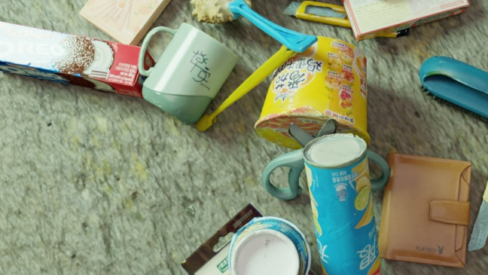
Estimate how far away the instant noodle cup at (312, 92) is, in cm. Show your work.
Edge pixels: (254, 125), (368, 125)
Physical size ≈ 13.8 cm
Size in the image = 368 - 254 = 114 px
Focal length ≈ 690 px
Distance = focal length × physical size / size in the image = 690 × 13.8 / 114 = 83.5 cm
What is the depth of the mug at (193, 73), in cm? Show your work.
Edge pixels: (142, 41), (219, 90)
Physical size ≈ 11.3 cm
Size in the image = √((219 - 142)² + (90 - 41)²) = 91 px
Distance = focal length × physical size / size in the image = 690 × 11.3 / 91 = 85.7 cm
